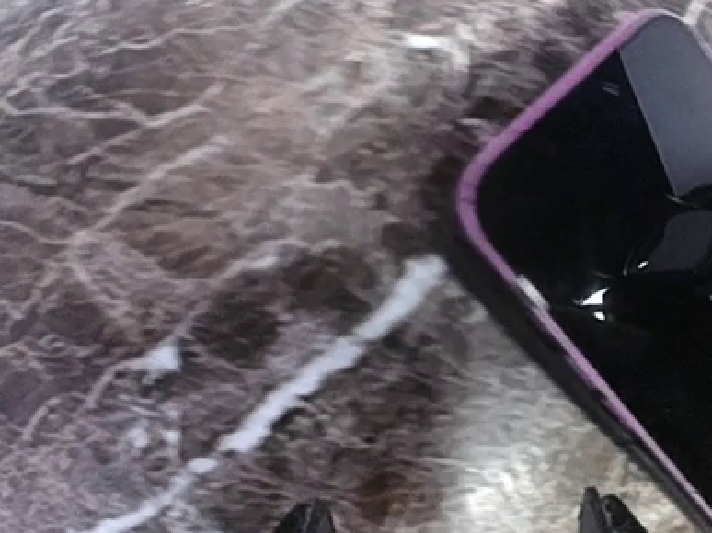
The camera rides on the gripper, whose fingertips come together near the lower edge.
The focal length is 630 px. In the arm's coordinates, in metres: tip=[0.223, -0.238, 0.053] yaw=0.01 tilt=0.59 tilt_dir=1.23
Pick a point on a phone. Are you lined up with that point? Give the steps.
Phone: pixel (652, 256)
Going straight down, the gripper lands at: (414, 460)
Error right in the picture ≈ 0.047 m
Error up in the picture ≈ 0.045 m
Picture right, in the arm's axes = (cos(yaw), sin(yaw)) = (cos(0.01), sin(0.01)) = (1.000, 0.010)
Picture up, in the arm's axes = (-sin(yaw), cos(yaw)) = (-0.010, 1.000)
Move = error right · picture right + error up · picture up = 0.047 · (1.000, 0.010) + 0.045 · (-0.010, 1.000) = (0.047, 0.045) m
New position = tip + move = (0.223, -0.238) + (0.047, 0.045) = (0.270, -0.193) m
Length of the move = √(0.047² + 0.045²) = 0.065 m
Lined up (within 0.02 m)? 0.065 ≥ 0.02, so no
